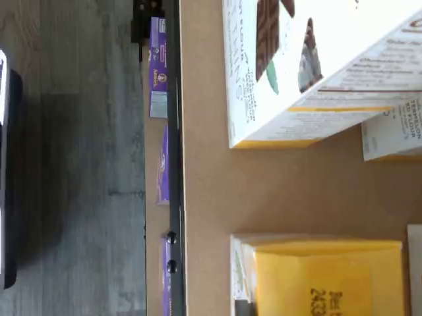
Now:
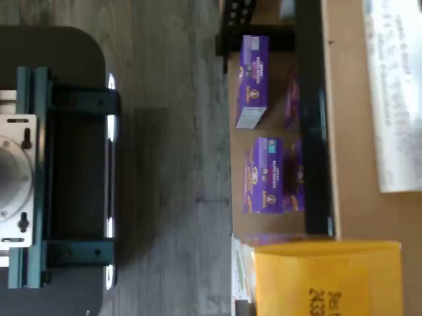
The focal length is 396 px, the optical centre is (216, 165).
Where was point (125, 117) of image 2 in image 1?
[29, 104]
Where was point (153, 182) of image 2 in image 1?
[61, 173]
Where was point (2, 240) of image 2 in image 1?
out of view
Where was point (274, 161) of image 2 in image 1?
hidden
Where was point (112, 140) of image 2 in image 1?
[0, 122]
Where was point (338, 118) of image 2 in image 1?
[188, 70]
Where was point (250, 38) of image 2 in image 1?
[158, 20]
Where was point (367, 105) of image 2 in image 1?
[219, 57]
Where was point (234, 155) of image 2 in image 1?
[148, 145]
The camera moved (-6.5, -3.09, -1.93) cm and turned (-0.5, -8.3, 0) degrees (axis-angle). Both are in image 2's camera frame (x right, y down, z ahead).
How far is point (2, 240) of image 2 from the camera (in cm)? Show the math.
Same point in image 1: out of view, so can't triangulate
Depth ≈ 55.5 cm
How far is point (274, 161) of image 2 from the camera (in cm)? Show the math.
Same point in image 1: hidden, so can't triangulate
Depth ≈ 72.3 cm
